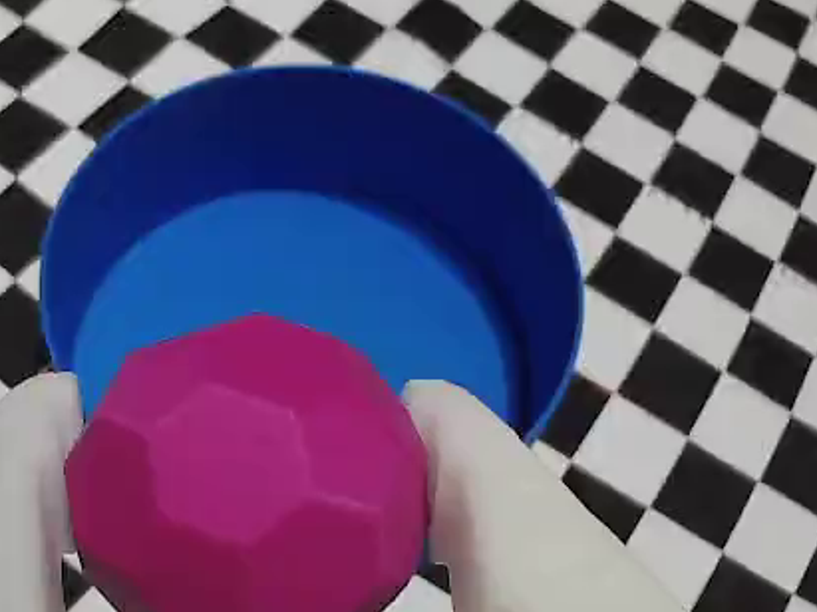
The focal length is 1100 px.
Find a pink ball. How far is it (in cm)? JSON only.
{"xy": [249, 465], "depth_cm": 9.9}
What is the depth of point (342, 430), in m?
0.103
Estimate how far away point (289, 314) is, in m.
0.237
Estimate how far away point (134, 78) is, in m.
0.275
